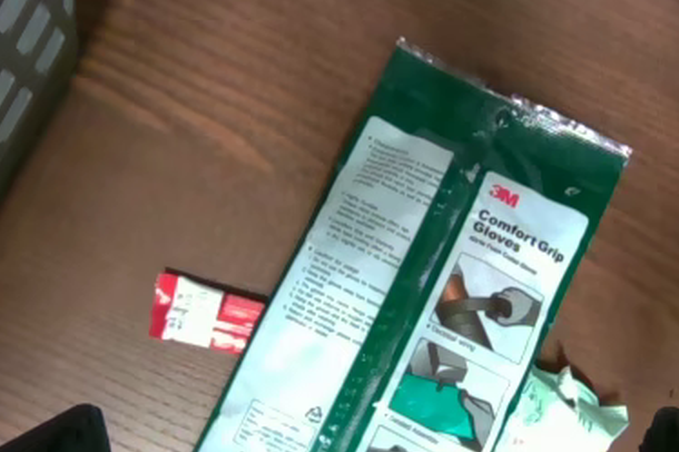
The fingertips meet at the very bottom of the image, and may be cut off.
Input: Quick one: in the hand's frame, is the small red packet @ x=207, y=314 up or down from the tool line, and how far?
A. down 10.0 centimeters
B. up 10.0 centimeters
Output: A
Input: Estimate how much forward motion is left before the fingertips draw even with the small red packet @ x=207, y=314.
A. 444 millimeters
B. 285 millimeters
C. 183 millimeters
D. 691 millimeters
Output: C
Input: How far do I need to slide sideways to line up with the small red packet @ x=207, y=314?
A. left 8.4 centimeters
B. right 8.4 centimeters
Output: A
